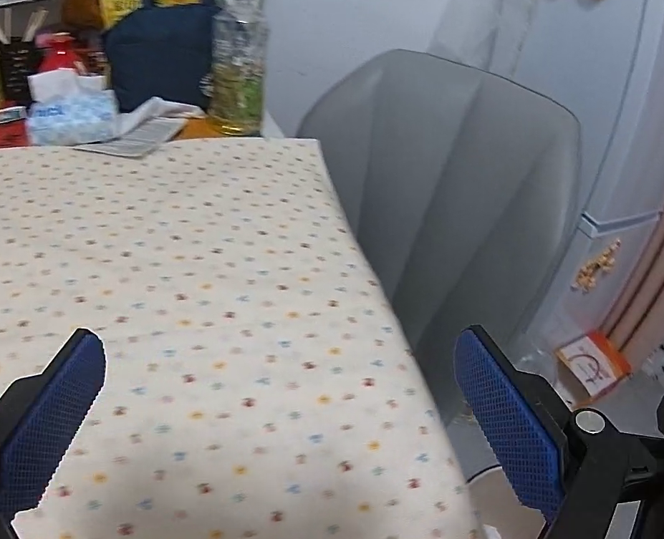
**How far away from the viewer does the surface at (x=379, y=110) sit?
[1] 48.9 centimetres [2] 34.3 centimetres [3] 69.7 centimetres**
3

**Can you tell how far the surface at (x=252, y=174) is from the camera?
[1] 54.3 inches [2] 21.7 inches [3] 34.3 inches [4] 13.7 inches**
2

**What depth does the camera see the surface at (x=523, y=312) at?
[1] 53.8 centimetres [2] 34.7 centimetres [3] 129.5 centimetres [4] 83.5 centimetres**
1

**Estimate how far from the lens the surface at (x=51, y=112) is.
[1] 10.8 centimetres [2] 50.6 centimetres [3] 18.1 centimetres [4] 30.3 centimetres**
2

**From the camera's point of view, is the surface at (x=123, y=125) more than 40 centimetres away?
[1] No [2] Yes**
2

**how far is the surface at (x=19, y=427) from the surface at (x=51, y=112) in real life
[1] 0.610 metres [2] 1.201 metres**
1

